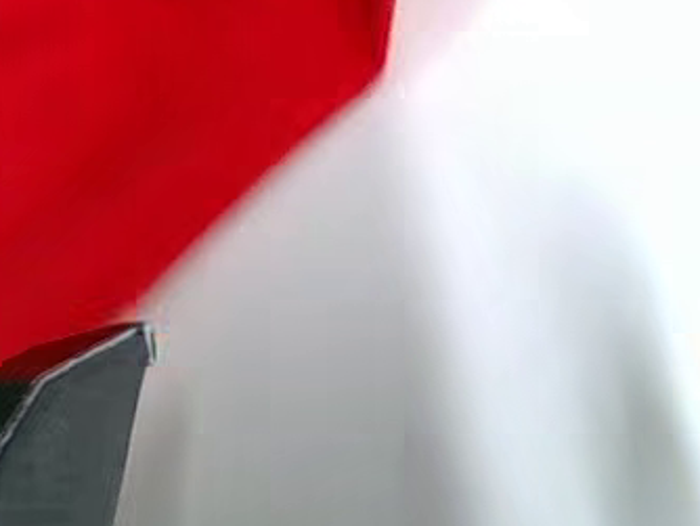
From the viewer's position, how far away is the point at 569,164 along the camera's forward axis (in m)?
0.14

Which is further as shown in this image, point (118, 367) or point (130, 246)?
point (130, 246)

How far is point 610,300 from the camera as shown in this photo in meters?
0.13

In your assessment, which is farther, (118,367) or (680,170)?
(680,170)

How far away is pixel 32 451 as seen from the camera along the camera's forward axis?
2.80 inches

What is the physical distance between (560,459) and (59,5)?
0.412 feet

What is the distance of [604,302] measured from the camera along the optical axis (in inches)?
5.13

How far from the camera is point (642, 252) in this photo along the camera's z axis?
13.2 cm

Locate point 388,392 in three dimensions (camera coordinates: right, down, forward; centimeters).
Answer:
(0.6, 2.1, 13.2)

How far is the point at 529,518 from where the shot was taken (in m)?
0.12

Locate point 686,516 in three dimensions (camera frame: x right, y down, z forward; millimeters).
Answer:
(49, 37, 116)

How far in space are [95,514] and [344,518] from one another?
0.05 m

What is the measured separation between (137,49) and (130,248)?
0.04m

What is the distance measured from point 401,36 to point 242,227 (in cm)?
4.6

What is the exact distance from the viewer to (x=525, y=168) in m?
0.14

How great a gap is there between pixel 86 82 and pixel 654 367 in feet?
0.37

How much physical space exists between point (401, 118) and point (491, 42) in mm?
22

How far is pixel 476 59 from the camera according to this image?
14.9 centimetres

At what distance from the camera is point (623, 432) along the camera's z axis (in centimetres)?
12.3

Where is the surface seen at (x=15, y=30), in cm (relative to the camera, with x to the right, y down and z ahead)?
(-6.4, -4.5, 16.2)

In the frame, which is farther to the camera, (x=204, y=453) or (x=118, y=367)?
(x=204, y=453)
